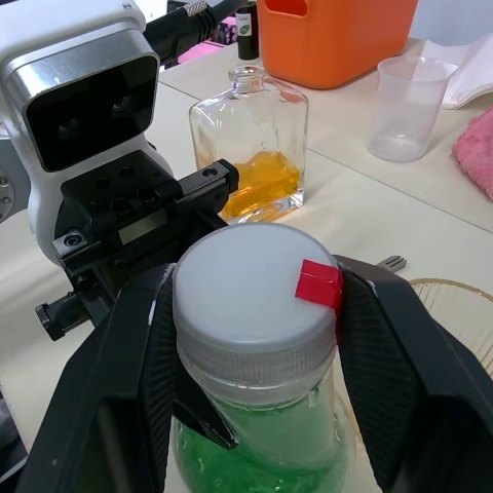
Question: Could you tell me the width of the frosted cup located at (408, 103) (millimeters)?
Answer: approximately 61 millimeters

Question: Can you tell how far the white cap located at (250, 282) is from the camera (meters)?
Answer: approximately 0.084 meters

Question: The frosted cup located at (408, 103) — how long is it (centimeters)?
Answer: approximately 10.9 centimeters

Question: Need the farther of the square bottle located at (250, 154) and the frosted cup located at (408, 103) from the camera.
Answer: the frosted cup

